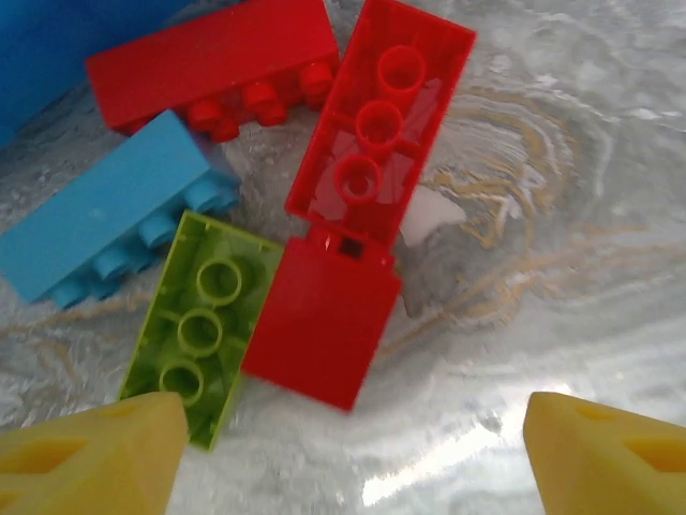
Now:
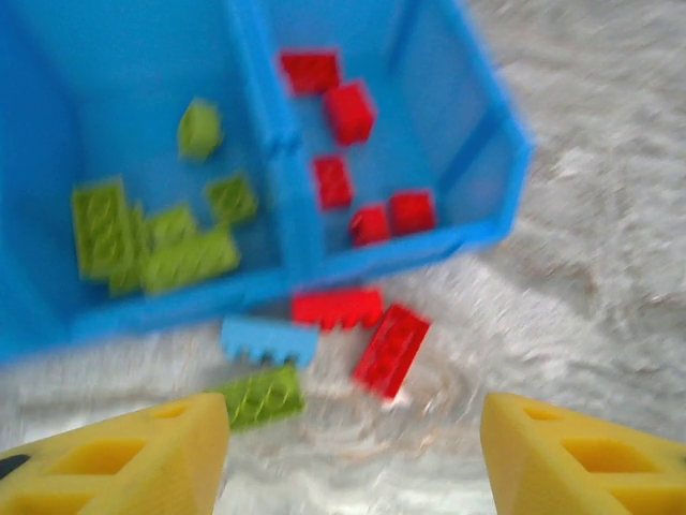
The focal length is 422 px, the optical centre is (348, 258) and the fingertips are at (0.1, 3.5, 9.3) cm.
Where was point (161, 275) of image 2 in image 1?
out of view
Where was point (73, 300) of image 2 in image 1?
out of view
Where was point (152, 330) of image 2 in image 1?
out of view
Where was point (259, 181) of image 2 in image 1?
out of view
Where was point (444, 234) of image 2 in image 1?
out of view
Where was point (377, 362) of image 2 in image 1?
[351, 152]
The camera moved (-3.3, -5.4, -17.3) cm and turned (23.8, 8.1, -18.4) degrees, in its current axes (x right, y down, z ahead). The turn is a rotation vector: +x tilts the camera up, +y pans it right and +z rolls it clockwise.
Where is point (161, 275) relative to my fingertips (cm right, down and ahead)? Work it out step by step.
Match in image 1: out of view, so can't triangulate
Depth ≈ 28.5 cm
Right of the camera = (x - centre x) × depth / focal length = (161 - 348) × 28.5 / 422 = -12.6 cm
Down from the camera = (y - centre y) × depth / focal length = (275 - 258) × 28.5 / 422 = 1.1 cm
From the fingertips = (right, down, depth) - fingertips = (-12.6, 1.1, 28.5) - (0.1, 3.5, 9.3) = (-12.7, -2.4, 19.2) cm
Would closing now pinch that exact spot? no
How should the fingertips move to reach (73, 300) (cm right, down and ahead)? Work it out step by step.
Match in image 1: out of view, so can't triangulate
Depth ≈ 25.5 cm
Right of the camera ≈ -16.8 cm
Down from the camera ≈ 2.6 cm
From the fingertips = (right, down, depth) - fingertips = (-16.8, 2.6, 25.5) - (0.1, 3.5, 9.3) = (-16.9, -0.9, 16.2) cm
Would closing now pinch that exact spot? no
